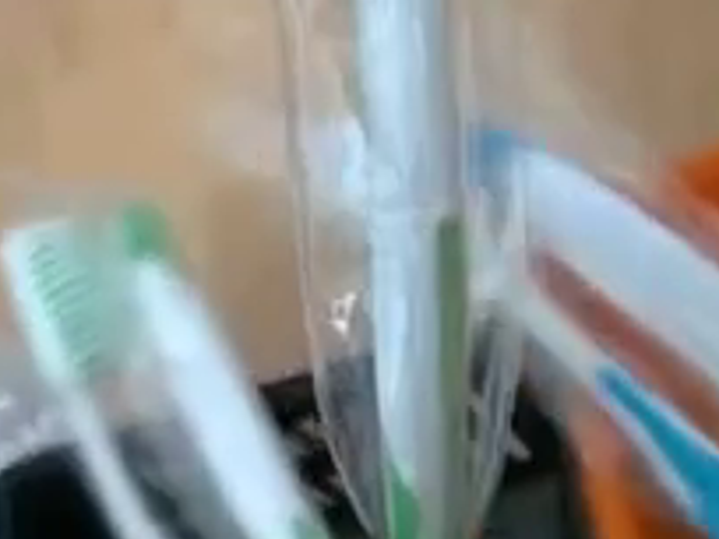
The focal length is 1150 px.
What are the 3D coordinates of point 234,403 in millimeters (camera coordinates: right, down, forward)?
(-21, 22, 186)

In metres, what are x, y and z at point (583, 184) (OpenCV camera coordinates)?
(0.031, -0.012, 0.163)

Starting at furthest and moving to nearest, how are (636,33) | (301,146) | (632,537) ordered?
(301,146) > (636,33) > (632,537)

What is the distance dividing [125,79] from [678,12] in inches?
5.48

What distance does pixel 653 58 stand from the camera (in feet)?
0.791

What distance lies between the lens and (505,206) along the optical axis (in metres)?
0.166

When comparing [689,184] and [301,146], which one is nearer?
[689,184]

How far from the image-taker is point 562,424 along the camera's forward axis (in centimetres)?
16.4

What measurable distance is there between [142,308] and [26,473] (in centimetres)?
4.3

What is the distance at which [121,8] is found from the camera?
0.308 meters

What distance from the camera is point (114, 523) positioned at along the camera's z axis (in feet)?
0.638

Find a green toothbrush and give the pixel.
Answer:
(403,265)

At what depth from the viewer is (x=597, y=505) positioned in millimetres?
159

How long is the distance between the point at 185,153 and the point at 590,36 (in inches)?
3.96

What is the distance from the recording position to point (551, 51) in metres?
0.251

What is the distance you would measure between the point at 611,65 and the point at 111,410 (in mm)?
126

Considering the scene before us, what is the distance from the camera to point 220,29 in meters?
0.292
